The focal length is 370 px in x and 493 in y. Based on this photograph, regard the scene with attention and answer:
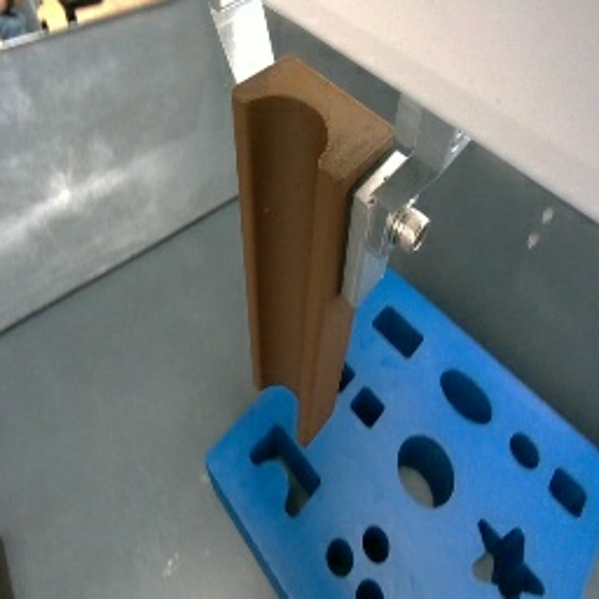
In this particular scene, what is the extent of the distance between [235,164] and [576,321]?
1.334ft

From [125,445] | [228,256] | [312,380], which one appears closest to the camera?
[312,380]

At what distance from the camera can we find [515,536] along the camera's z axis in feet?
0.852

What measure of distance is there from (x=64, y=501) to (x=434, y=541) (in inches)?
11.71

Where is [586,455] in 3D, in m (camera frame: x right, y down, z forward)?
(0.231, 0.092, 0.284)

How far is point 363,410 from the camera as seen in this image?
327 millimetres

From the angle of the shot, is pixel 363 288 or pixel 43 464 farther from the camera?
pixel 43 464

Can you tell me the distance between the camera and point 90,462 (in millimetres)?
324

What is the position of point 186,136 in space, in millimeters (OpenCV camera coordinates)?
(-139, -159, 475)

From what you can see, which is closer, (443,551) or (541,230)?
(443,551)

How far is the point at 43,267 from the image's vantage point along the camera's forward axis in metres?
0.403

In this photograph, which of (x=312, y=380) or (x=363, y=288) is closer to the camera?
(x=363, y=288)

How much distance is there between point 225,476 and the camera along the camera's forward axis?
27.1 centimetres

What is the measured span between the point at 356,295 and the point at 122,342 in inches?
12.94

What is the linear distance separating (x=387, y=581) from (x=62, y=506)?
266 millimetres

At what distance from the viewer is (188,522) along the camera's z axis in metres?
0.301

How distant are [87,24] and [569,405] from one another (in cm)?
59.2

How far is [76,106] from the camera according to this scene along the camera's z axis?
1.382 feet

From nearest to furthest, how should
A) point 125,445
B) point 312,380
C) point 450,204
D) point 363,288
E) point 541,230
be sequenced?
1. point 363,288
2. point 312,380
3. point 541,230
4. point 125,445
5. point 450,204

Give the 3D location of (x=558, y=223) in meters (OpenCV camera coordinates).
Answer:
(0.216, -0.046, 0.295)

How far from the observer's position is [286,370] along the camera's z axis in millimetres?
216

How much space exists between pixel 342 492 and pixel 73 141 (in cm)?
40.8

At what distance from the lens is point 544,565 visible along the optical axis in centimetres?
24.6
